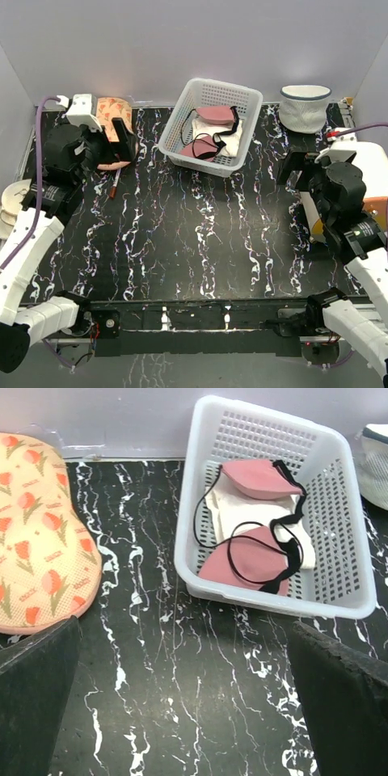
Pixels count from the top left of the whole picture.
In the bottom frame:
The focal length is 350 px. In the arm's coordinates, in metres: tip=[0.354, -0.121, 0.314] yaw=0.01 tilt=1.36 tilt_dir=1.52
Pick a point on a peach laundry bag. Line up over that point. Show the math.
Peach laundry bag: pixel (5, 525)
Spot straight below the gripper: (123, 717)
Offset right in the picture: about -0.166 m
Offset up in the picture: about 0.208 m
Picture right, in the arm's axes = (cos(yaw), sin(yaw)) = (cos(0.01), sin(0.01)) = (1.000, 0.010)
Picture up, in the arm's axes = (-sin(yaw), cos(yaw)) = (-0.010, 1.000)
Move = offset right * picture right + offset up * picture up = -0.166 * (1.000, 0.010) + 0.208 * (-0.010, 1.000) = (-0.168, 0.206) m
Target = tip + move = (0.354, -0.121) + (-0.168, 0.206) = (0.186, 0.085) m
Distance to move = sqrt((-0.168)^2 + 0.206^2) = 0.266 m
Lined up already (within 0.02 m)? 0.266 >= 0.02, so no
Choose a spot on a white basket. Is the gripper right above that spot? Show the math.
White basket: pixel (279, 601)
Spot straight below the gripper: (123, 717)
Offset right in the picture: about 0.160 m
Offset up in the picture: about 0.119 m
Picture right, in the arm's axes = (cos(yaw), sin(yaw)) = (cos(0.01), sin(0.01)) = (1.000, 0.010)
Picture up, in the arm's axes = (-sin(yaw), cos(yaw)) = (-0.010, 1.000)
Move = offset right * picture right + offset up * picture up = 0.160 * (1.000, 0.010) + 0.119 * (-0.010, 1.000) = (0.159, 0.121) m
Target = tip + move = (0.354, -0.121) + (0.159, 0.121) = (0.513, 0.000) m
Distance to move = sqrt(0.159^2 + 0.121^2) = 0.200 m
Lined up (within 0.02 m)? 0.200 >= 0.02, so no
